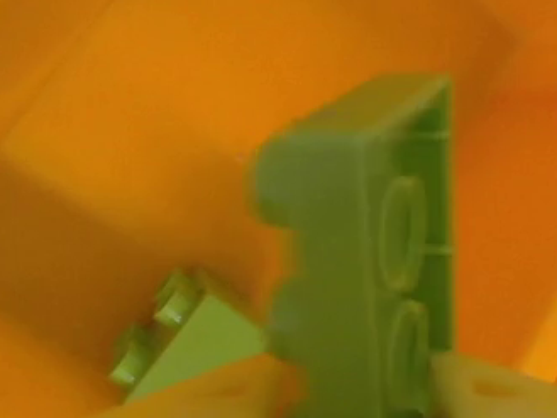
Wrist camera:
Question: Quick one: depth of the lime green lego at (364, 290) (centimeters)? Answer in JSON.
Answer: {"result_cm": 6.7}

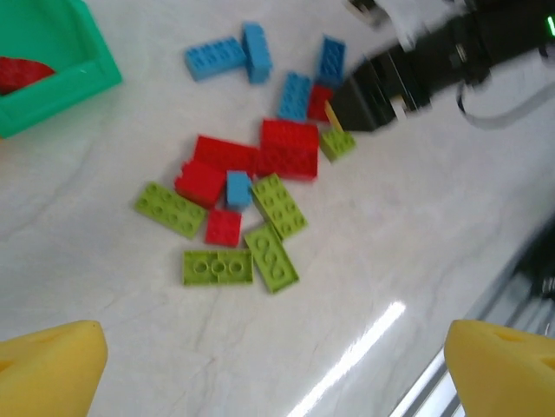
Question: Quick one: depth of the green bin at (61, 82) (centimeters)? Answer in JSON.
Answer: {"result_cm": 30.8}

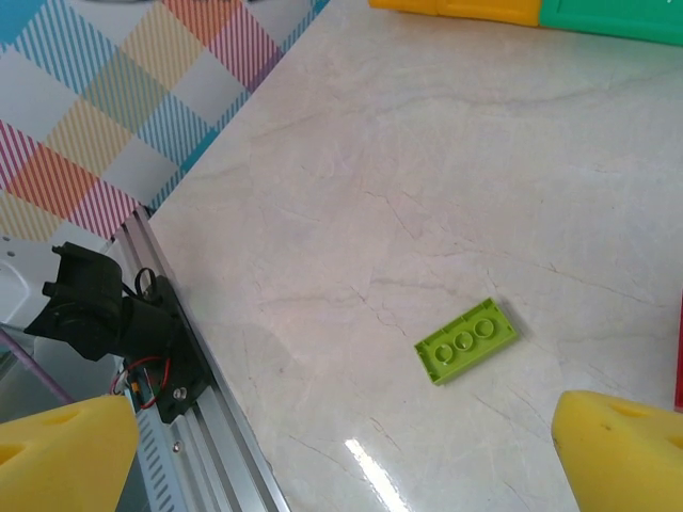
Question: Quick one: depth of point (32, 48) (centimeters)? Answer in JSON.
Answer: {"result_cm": 53.0}

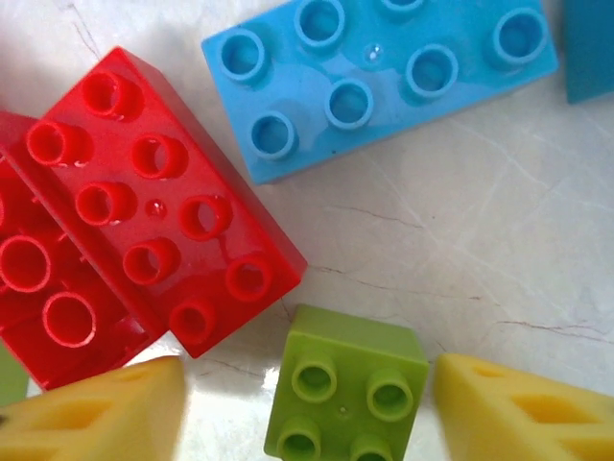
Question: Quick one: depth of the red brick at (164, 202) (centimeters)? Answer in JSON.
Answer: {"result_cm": 8.2}

